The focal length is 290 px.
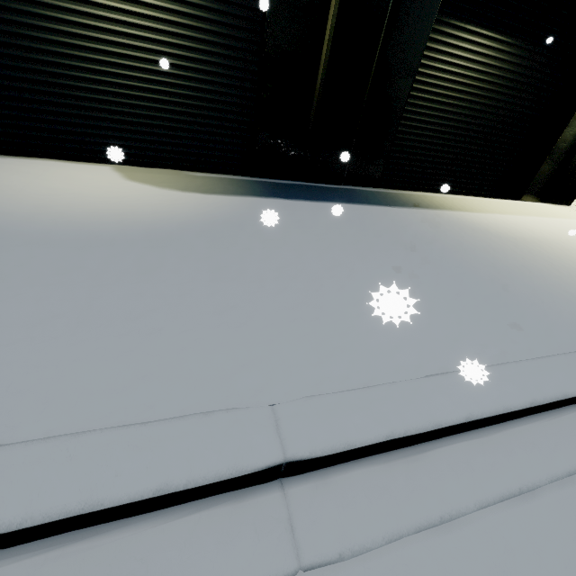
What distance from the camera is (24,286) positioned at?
7.52 feet

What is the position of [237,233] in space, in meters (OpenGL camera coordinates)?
(-0.65, 0.69, -3.66)

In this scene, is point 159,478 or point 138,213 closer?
point 159,478

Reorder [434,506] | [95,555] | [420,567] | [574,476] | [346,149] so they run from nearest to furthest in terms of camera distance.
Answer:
[95,555], [420,567], [434,506], [574,476], [346,149]

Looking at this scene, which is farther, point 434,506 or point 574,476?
point 574,476

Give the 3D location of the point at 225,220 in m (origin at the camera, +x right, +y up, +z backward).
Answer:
(-0.85, 0.91, -3.91)

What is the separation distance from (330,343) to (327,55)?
5180 millimetres

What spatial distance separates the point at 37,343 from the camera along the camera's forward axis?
1.89 m

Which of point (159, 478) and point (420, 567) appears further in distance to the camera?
point (420, 567)

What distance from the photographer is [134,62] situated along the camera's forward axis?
4738 mm

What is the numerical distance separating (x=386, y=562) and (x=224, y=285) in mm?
2199

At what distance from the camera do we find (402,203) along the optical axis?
19.9ft

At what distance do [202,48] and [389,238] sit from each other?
14.7 feet

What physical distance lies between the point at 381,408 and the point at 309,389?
18.9 inches

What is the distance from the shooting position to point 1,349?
5.97 ft

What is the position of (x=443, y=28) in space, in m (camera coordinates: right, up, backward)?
(3.05, 5.10, -5.66)

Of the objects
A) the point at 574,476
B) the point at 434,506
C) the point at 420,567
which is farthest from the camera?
the point at 574,476

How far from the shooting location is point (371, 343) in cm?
242

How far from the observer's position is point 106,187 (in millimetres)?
4188

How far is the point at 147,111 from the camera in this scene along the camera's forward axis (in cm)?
516

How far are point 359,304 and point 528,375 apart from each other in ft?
4.78

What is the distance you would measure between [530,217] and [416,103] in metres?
3.88

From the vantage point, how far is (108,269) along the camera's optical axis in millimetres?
2646
